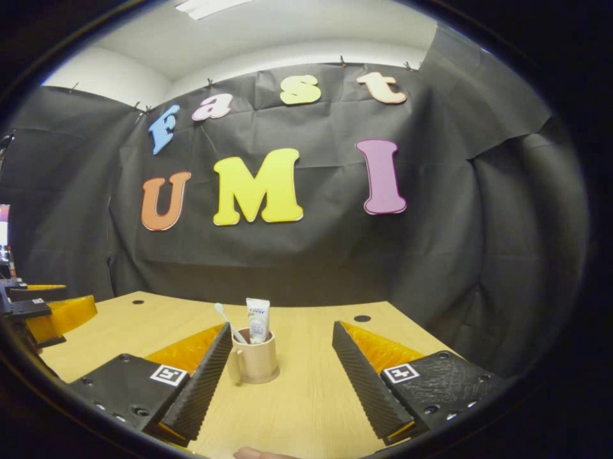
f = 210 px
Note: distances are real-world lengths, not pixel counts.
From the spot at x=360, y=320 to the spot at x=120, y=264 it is 124.8 cm.
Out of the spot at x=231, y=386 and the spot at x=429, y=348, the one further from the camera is the spot at x=429, y=348.
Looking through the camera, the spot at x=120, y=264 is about 78.3 cm away.
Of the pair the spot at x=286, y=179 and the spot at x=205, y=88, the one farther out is the spot at x=205, y=88.
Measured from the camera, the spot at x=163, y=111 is 88.7 cm away.
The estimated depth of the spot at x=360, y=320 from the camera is 57.8 cm.
